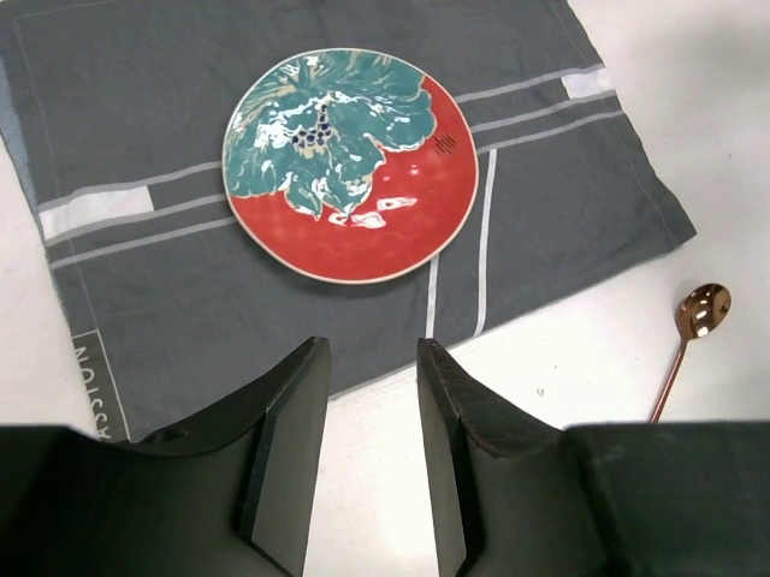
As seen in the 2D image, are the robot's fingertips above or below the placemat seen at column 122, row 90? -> Below
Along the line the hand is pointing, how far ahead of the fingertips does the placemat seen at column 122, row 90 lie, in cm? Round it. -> ~31 centimeters
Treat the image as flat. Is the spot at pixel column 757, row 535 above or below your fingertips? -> Below
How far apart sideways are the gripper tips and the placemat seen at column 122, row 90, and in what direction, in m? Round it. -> Left 0.22 meters
